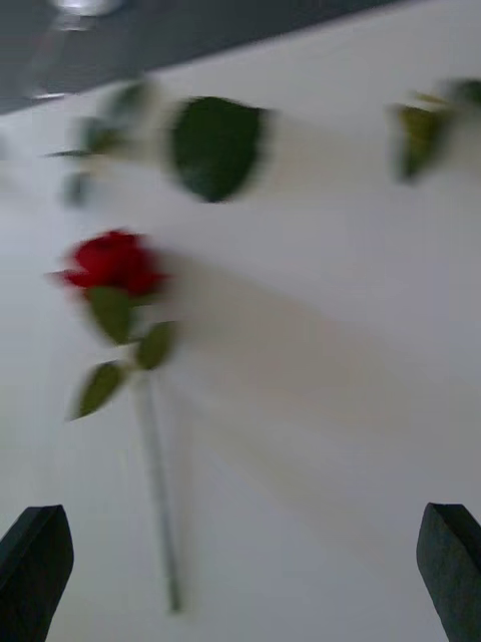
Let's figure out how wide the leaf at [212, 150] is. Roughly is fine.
8 centimeters
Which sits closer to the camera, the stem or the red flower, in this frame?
the red flower
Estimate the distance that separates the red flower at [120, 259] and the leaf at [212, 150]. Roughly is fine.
13 centimeters
